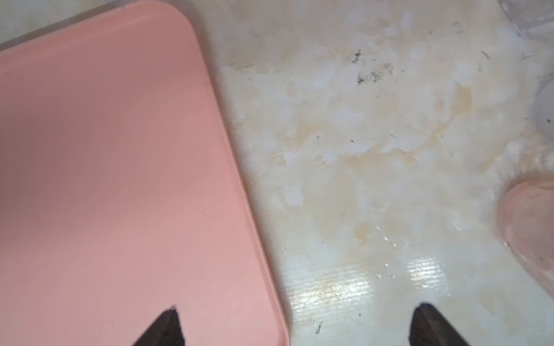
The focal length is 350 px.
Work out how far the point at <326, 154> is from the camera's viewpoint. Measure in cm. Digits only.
24.9
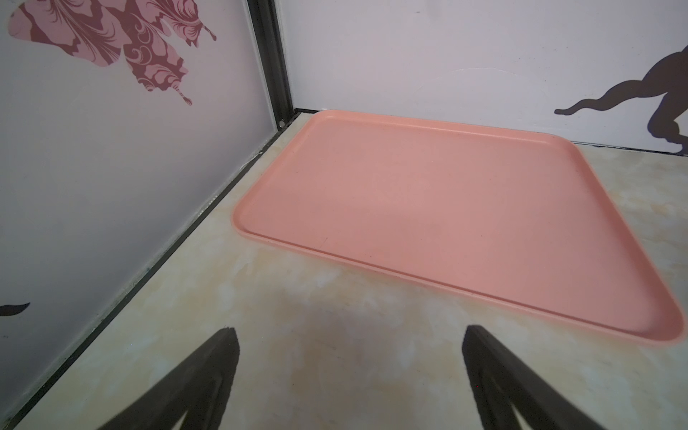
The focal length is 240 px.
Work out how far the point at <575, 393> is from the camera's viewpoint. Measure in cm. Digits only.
15.3
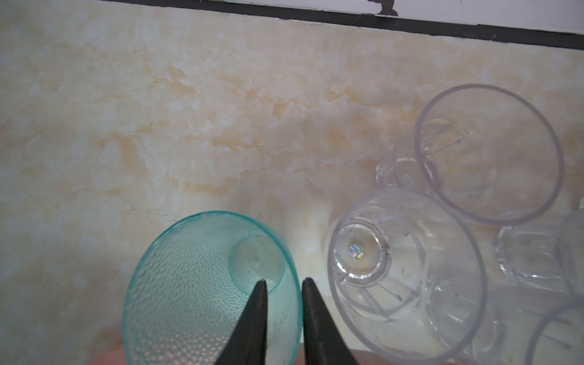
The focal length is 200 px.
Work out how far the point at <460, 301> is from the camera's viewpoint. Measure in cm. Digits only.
11.2
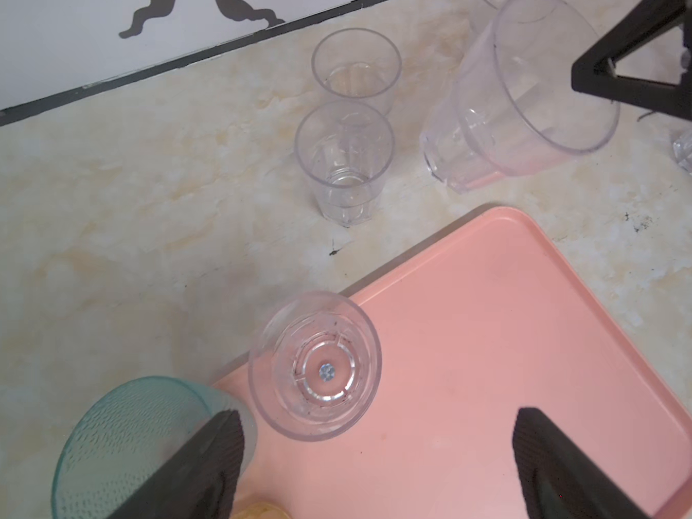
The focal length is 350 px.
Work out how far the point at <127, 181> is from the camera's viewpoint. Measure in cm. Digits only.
38.2
